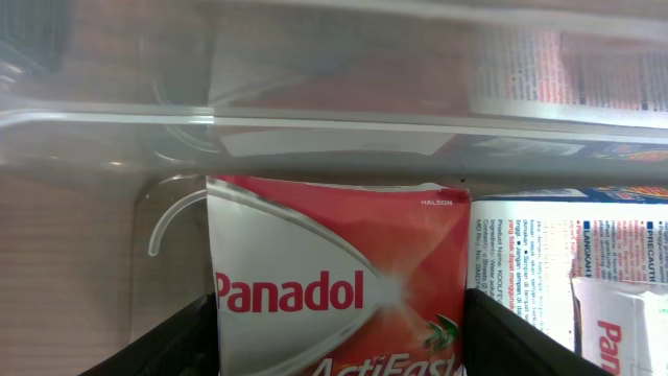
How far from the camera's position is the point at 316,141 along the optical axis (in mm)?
122

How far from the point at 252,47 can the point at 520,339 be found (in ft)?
0.38

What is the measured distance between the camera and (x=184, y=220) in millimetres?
113

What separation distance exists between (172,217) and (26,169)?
0.05 meters

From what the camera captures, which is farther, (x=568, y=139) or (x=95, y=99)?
(x=568, y=139)

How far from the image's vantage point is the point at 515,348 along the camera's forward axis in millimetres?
67

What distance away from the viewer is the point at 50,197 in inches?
4.21

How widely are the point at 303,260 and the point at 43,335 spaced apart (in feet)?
0.30

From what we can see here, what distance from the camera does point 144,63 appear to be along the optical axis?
11.3cm

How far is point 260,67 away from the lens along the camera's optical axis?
119 mm

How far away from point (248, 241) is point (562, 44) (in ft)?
0.49

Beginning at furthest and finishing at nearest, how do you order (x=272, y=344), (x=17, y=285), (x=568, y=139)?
(x=568, y=139)
(x=17, y=285)
(x=272, y=344)

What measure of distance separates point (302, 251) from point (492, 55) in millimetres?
112

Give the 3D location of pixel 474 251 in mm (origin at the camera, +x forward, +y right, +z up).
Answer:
(97, 39, -18)

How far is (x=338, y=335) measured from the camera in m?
0.08

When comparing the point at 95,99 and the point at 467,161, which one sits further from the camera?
the point at 467,161

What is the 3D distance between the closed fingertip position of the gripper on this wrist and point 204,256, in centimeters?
4.9

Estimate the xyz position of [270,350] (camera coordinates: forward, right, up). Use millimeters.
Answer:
(80, -16, -38)

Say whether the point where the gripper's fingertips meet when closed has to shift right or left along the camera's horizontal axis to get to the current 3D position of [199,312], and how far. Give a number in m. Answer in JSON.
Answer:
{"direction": "left", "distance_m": 0.031}

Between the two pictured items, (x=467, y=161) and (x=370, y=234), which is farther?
(x=467, y=161)

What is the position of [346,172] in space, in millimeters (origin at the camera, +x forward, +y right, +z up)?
(123, 3, 6)

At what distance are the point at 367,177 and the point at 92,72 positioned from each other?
99 mm

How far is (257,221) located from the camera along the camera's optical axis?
80 mm

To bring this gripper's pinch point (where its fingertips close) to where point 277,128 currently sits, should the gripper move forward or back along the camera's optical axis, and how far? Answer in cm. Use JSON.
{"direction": "forward", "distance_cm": 2.4}

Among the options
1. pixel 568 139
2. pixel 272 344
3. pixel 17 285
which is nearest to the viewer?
pixel 272 344

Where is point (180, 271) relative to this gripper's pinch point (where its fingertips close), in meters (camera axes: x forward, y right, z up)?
(0.017, -0.051, 0.006)

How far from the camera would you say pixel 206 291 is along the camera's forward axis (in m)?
0.10
